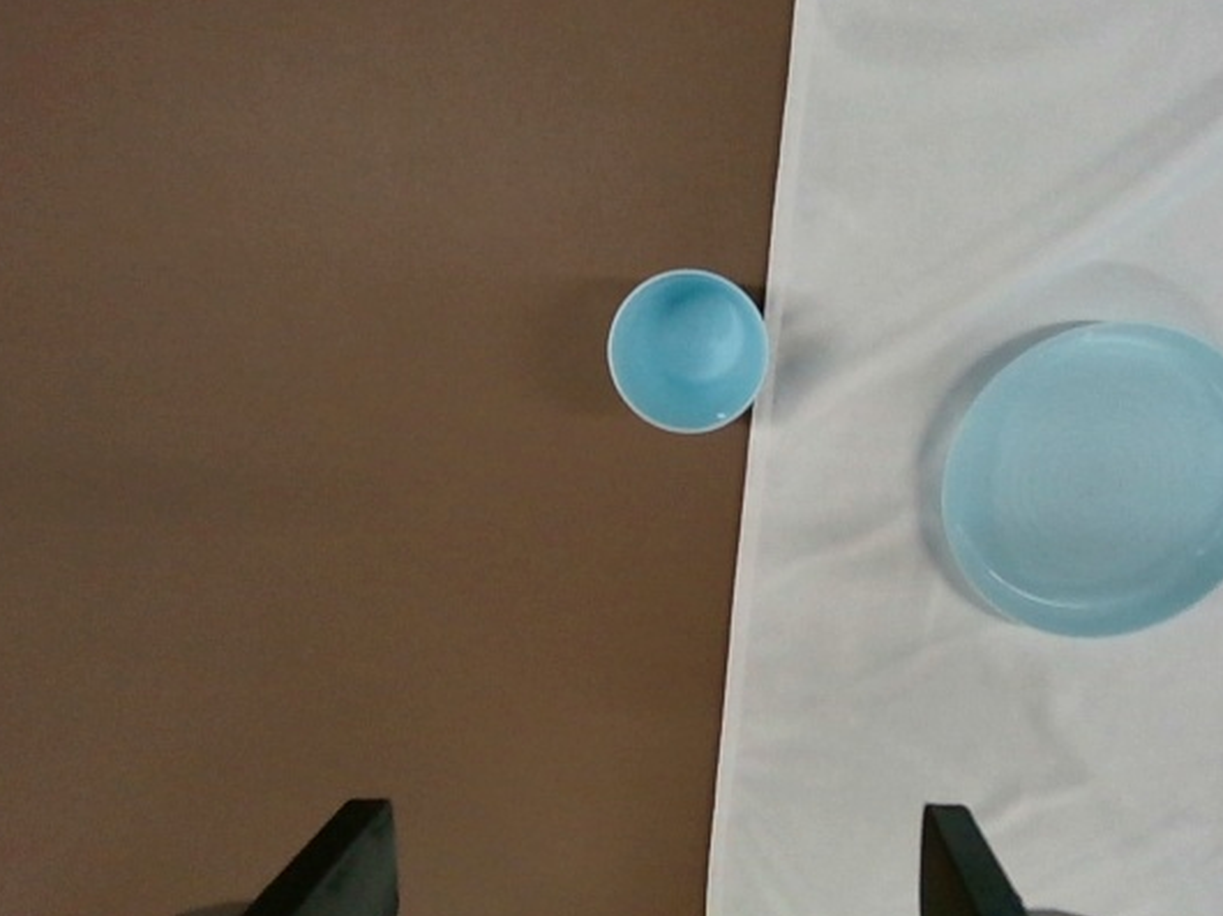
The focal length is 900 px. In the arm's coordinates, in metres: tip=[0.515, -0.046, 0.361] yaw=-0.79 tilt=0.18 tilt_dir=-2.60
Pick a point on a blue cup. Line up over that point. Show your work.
Blue cup: at (688, 338)
Spot straight below the gripper: (721, 459)
Error right in the picture ~ -0.014 m
Error up in the picture ~ 0.072 m
Picture right, in the arm's axes = (cos(yaw), sin(yaw)) = (cos(-0.79), sin(-0.79)) = (0.704, -0.710)
Picture up, in the arm's axes = (-sin(yaw), cos(yaw)) = (0.710, 0.704)
Move = error right * picture right + error up * picture up = -0.014 * (0.704, -0.710) + 0.072 * (0.710, 0.704) = (0.041, 0.061) m
Target = tip + move = (0.515, -0.046) + (0.041, 0.061) = (0.556, 0.015) m
Distance to move = sqrt(0.041**2 + 0.061**2) = 0.073 m
Already lined up (within 0.02 m)? 0.073 >= 0.02, so no
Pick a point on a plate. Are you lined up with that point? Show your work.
Plate: at (1108, 476)
Spot straight below the gripper: (721, 459)
Error right in the picture ~ 0.223 m
Error up in the picture ~ -0.012 m
Picture right, in the arm's axes = (cos(yaw), sin(yaw)) = (cos(-0.79), sin(-0.79)) = (0.704, -0.710)
Picture up, in the arm's axes = (-sin(yaw), cos(yaw)) = (0.710, 0.704)
Move = error right * picture right + error up * picture up = 0.223 * (0.704, -0.710) + (-0.012) * (0.710, 0.704) = (0.148, -0.167) m
Target = tip + move = (0.515, -0.046) + (0.148, -0.167) = (0.663, -0.213) m
Distance to move = sqrt(0.148**2 + (-0.167)**2) = 0.223 m
Lined up (within 0.02 m)? 0.223 >= 0.02, so no
